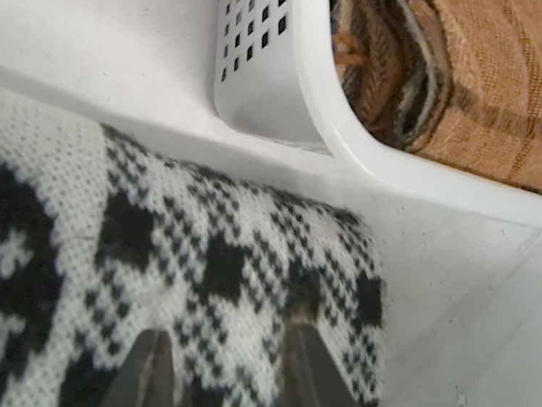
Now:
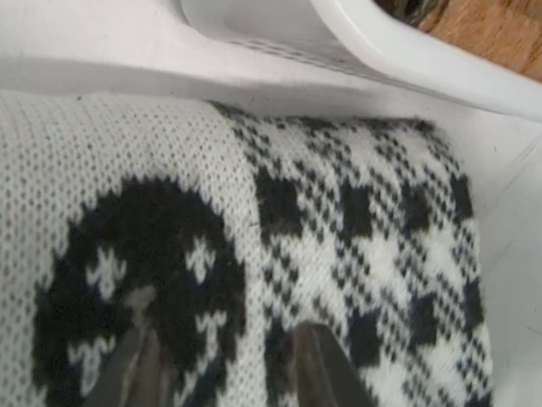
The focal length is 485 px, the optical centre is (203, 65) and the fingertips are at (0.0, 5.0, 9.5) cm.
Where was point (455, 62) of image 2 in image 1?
[441, 177]
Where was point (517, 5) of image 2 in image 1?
[499, 125]
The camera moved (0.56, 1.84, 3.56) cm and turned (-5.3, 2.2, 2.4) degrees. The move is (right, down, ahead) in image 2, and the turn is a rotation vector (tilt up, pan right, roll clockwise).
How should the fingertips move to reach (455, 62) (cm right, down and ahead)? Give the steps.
In image 1: (441, 177)
Lens distortion: small, but non-square pixels can throw off triangulation
Depth by eye ≈ 13.4 cm
Right of the camera = (x − centre x) × depth / focal length = (455 − 203) × 13.4 / 485 = 7.0 cm
Down from the camera = (y − centre y) × depth / focal length = (62 − 65) × 13.4 / 485 = -0.1 cm
From the fingertips = (right, down, depth) − fingertips = (7.0, -0.1, 13.4) − (0.0, 5.0, 9.5) = (7.0, -5.1, 3.9) cm
Between the fingers? no
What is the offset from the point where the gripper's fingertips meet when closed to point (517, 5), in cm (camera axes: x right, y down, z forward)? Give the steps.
In image 1: (499, 125)
Lens distortion: small, but non-square pixels can throw off triangulation
Depth by eye ≈ 16.3 cm
Right of the camera = (x − centre x) × depth / focal length = (517 − 203) × 16.3 / 485 = 10.6 cm
Down from the camera = (y − centre y) × depth / focal length = (5 − 65) × 16.3 / 485 = -2.0 cm
From the fingertips = (right, down, depth) − fingertips = (10.6, -2.0, 16.3) − (0.0, 5.0, 9.5) = (10.6, -7.0, 6.8) cm
Between the fingers? no
